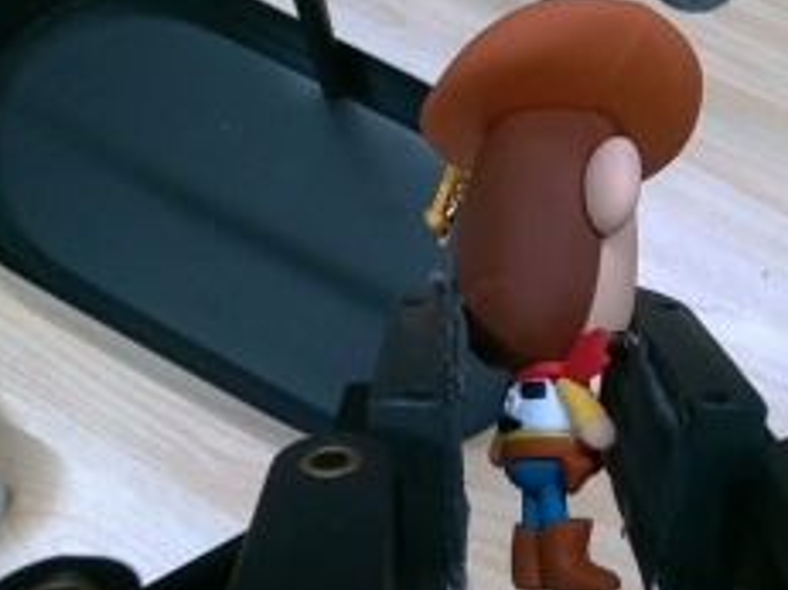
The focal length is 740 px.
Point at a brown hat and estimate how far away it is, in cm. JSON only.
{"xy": [581, 52], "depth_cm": 9.3}
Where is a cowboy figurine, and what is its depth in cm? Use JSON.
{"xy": [561, 107], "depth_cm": 9.9}
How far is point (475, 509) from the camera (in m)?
0.318
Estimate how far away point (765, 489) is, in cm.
7.4
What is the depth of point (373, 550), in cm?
6.3
